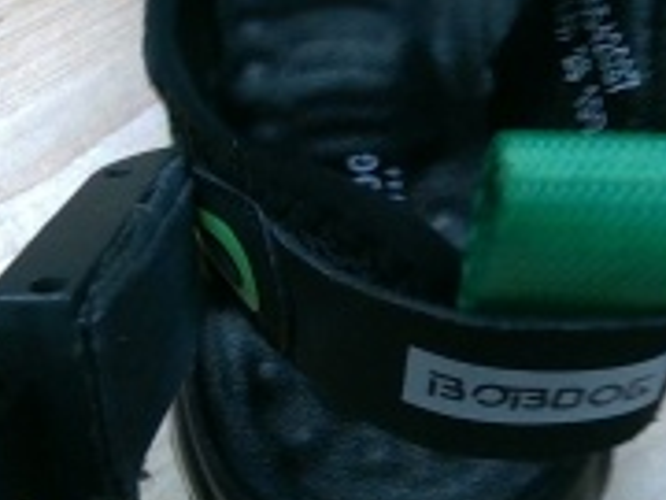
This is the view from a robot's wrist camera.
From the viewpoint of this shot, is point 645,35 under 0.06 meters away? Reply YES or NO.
NO
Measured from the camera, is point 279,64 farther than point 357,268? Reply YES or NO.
YES
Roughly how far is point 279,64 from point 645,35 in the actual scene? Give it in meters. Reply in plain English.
The distance is about 0.051 meters.
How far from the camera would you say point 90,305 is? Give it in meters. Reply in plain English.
It's about 0.074 meters away.
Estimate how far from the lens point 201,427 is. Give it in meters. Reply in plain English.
0.108 meters or so.
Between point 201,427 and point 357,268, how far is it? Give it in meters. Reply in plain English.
approx 0.039 meters
